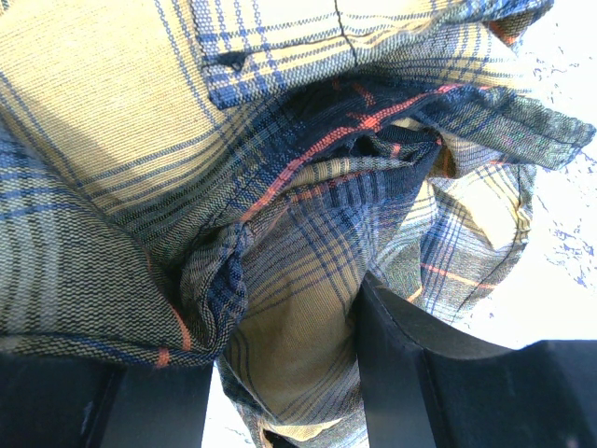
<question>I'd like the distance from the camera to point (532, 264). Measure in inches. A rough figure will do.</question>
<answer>Approx. 8 in.</answer>
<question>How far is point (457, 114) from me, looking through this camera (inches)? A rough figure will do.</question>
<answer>Approx. 4 in.</answer>
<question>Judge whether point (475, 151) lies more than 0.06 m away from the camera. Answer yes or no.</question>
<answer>Yes.</answer>
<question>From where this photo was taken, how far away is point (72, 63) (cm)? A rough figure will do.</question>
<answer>Approx. 7 cm.</answer>
